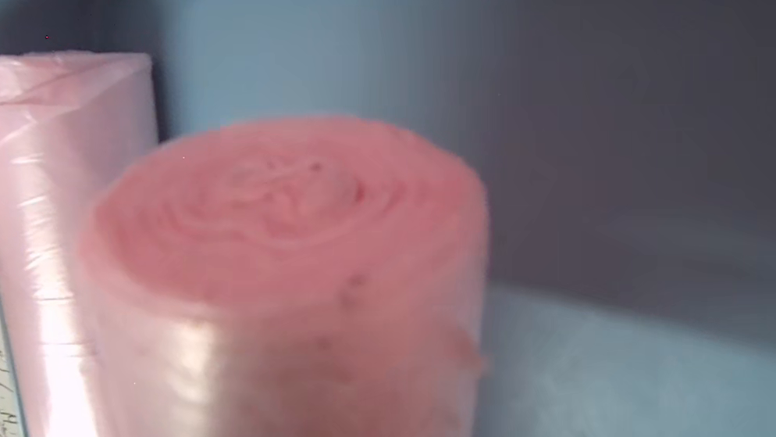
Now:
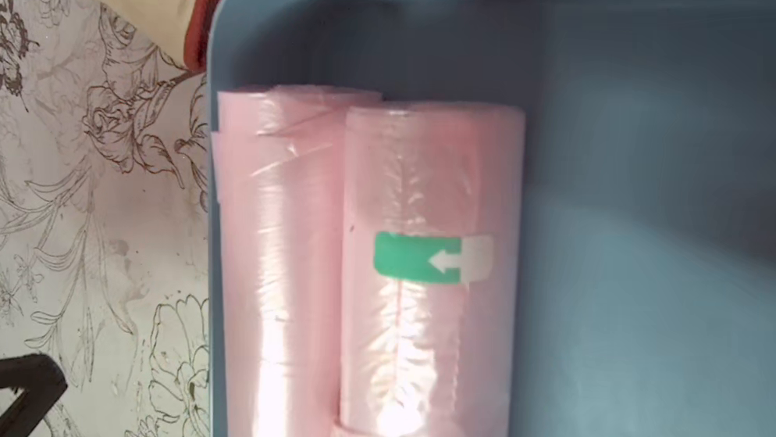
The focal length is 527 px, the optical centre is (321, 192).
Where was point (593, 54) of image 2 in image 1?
out of view
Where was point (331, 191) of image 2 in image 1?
[74, 155]
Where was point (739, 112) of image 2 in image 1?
[433, 43]
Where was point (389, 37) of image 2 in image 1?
out of view
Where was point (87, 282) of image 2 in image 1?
out of view
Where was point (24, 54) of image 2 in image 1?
out of view
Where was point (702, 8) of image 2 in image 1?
out of view
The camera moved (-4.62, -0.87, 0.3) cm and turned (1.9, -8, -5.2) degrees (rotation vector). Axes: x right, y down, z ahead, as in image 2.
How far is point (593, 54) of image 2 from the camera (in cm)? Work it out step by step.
In image 1: out of view, so can't triangulate
Depth ≈ 13.2 cm
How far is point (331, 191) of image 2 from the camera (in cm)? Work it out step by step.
In image 1: (74, 155)
Lens distortion: small
Corrected for the turn = (74, 155) rotated by (-1.9, 8, 5.2) degrees = (162, 156)
Parallax in x = 162 - 331 = -169 px
Pixels from centre = 162 - 321 = -159 px
Depth = (focal length * move right - pixels from centre * move ahead) / parallax = (527 * (-4.62) - (-159) * 0.3) / (-169) = (-2434.74 - (-47.7)) / (-169) = -2387.04 / (-169) = 14.1 cm
